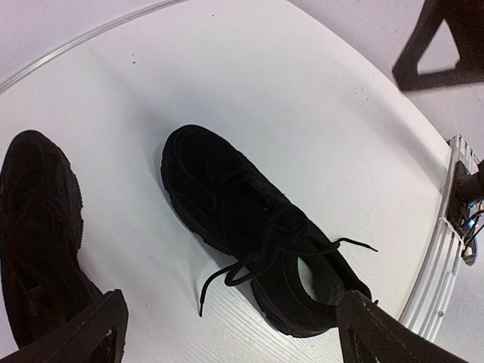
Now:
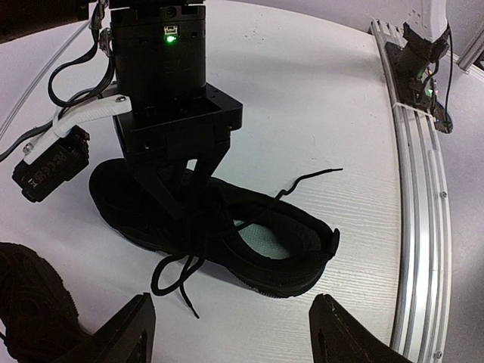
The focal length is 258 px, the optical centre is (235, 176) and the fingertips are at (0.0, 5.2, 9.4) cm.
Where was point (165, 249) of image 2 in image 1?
[208, 238]
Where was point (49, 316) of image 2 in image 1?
[61, 238]
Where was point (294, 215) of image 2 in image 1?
[341, 269]
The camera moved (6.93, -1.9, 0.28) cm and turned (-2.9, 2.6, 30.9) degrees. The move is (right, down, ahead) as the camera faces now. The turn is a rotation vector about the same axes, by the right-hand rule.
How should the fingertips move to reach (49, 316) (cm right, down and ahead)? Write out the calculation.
In image 1: (61, 238)
Lens distortion: too large to triangulate
Depth ≈ 18.3 cm
Right of the camera ≈ -18.4 cm
Down from the camera ≈ 13.8 cm
Offset = (right, down, depth) - fingertips = (-18.4, 13.8, 18.3) - (0.0, 5.2, 9.4) = (-18.4, 8.6, 8.9) cm
Between the fingers? no
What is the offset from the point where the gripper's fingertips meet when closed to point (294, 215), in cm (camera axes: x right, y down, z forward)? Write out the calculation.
In image 1: (341, 269)
Lens distortion: too large to triangulate
Depth ≈ 22.1 cm
Right of the camera ≈ 5.2 cm
Down from the camera ≈ 3.4 cm
Offset = (right, down, depth) - fingertips = (5.2, 3.4, 22.1) - (0.0, 5.2, 9.4) = (5.2, -1.8, 12.7) cm
Between the fingers? no
